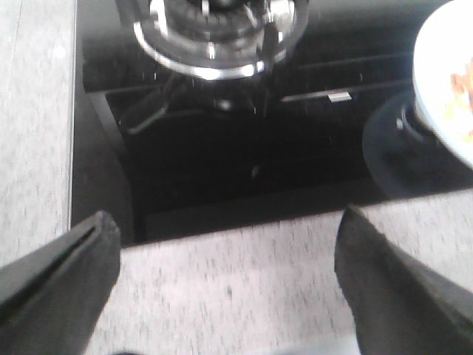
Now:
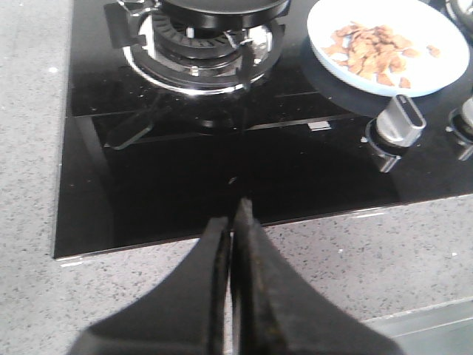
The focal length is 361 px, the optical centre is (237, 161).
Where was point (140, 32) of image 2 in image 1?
[151, 7]
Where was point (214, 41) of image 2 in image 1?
[232, 14]
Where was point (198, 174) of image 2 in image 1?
[218, 161]
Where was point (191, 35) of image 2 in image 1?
[206, 8]
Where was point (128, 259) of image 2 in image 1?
[147, 254]
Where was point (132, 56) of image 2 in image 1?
[143, 33]
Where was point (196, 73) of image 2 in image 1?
[213, 50]
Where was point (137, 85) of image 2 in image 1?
[150, 66]
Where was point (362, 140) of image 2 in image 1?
[398, 122]
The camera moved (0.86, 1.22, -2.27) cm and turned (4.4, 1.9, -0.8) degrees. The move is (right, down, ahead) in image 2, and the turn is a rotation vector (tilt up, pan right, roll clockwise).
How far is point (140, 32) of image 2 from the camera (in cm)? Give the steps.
Same point in image 1: (151, 7)
Lens distortion: small
With the camera's turn undone = (151, 7) rotated by (-4.4, -1.9, 0.8) degrees = (143, 36)
Disparity in y = 36 - 32 = 4 px, too small to triangulate
Depth ~ 39.8 cm
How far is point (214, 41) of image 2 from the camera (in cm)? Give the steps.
Same point in image 1: (232, 14)
Lens distortion: small
With the camera's turn undone = (232, 14) rotated by (-4.4, -1.9, 0.8) degrees = (222, 45)
Disparity in x = 222 - 214 = 8 px, too small to triangulate
Depth ~ 38.1 cm
